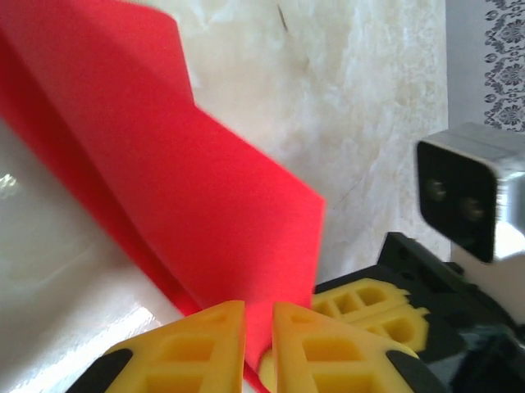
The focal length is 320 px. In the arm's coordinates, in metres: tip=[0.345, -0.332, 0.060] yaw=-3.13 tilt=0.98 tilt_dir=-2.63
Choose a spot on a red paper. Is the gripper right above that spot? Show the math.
Red paper: at (125, 98)
Where the gripper would land: (175, 289)
Offset right in the image ≈ -0.020 m
Offset up in the image ≈ 0.064 m
Image right, in the arm's axes = (cos(yaw), sin(yaw)) = (cos(-3.13), sin(-3.13)) = (-1.000, -0.012)
Image up, in the arm's axes = (-sin(yaw), cos(yaw)) = (0.012, -1.000)
Move = offset right * image right + offset up * image up = -0.020 * (-1.000, -0.012) + 0.064 * (0.012, -1.000) = (0.021, -0.064) m
New position = tip + move = (0.345, -0.332) + (0.021, -0.064) = (0.366, -0.396) m
Distance to move = sqrt(0.021^2 + (-0.064)^2) = 0.067 m
Lined up (within 0.02 m)? 0.067 >= 0.02, so no
